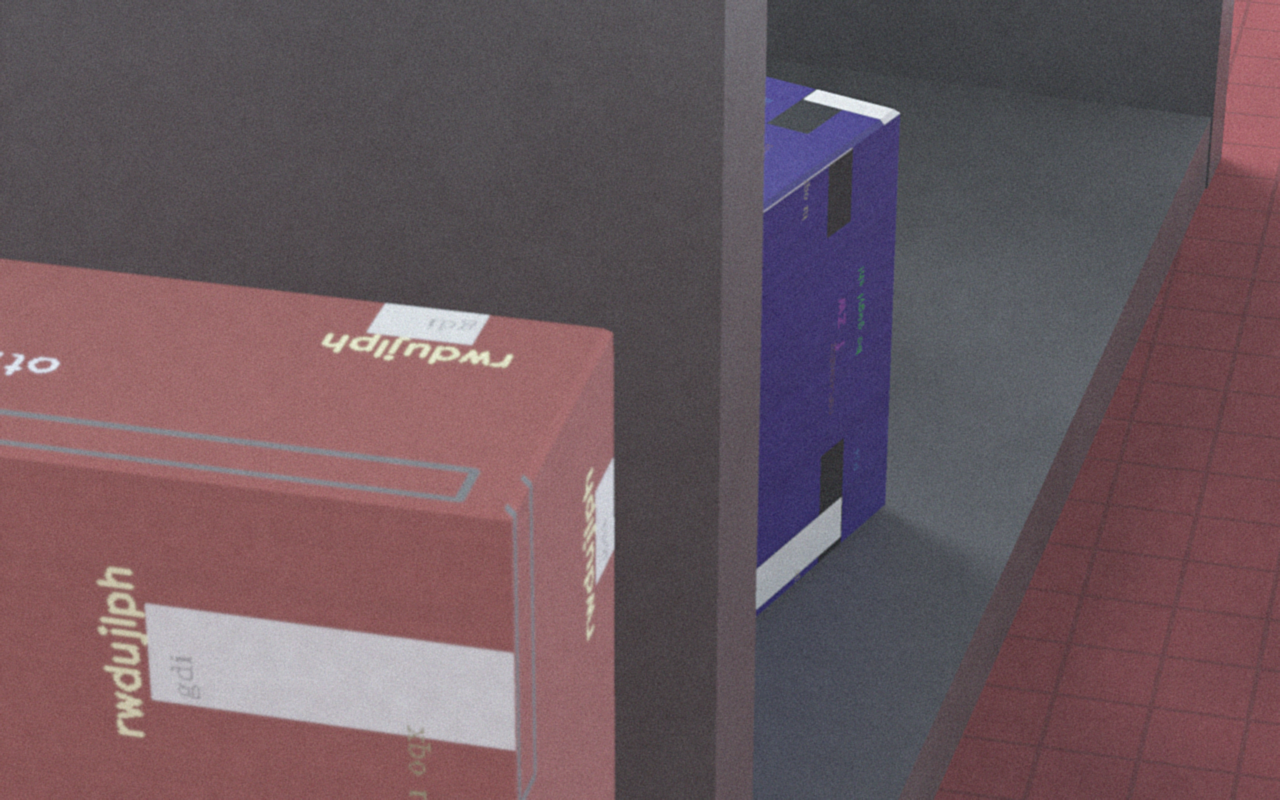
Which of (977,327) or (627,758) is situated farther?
(977,327)

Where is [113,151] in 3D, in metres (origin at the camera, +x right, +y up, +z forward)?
(-0.062, 0.029, 0.443)

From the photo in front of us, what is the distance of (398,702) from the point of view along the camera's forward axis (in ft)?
1.104

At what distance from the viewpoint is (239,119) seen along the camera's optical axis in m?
0.436

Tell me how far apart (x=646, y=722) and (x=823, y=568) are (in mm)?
180

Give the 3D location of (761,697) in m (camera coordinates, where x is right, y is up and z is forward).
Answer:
(0.019, -0.048, 0.601)

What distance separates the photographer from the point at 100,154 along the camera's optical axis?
17.48 inches

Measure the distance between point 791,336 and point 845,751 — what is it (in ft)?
0.222

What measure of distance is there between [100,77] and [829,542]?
0.748 feet

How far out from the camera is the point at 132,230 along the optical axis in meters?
0.448

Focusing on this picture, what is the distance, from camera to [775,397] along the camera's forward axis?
1.984 ft

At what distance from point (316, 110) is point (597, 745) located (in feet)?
0.320

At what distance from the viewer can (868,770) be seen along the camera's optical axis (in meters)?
0.583

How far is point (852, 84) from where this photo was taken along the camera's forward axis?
31.90 inches

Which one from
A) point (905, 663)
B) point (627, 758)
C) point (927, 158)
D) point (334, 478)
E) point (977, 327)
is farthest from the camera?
point (927, 158)

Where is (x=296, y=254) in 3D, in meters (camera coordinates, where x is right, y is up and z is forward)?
(-0.040, 0.017, 0.442)

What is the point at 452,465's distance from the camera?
0.331 meters

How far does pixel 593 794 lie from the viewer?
370mm

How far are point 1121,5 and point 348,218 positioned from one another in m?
0.383

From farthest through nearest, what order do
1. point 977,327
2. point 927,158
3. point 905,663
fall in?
point 927,158 → point 977,327 → point 905,663

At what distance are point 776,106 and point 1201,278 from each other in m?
0.177

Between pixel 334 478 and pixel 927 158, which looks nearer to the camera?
pixel 334 478

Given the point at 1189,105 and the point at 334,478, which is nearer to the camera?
the point at 334,478
